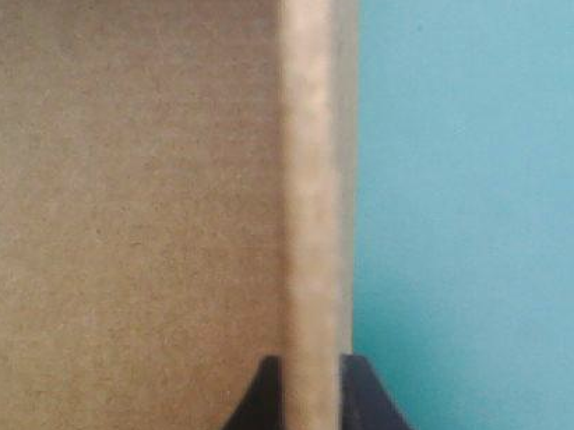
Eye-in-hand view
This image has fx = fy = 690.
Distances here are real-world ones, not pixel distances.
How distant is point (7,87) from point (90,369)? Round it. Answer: 7cm
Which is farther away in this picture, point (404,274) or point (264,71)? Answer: Point (404,274)
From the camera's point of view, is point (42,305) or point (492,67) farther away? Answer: Point (492,67)
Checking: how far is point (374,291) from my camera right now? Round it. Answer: 40cm
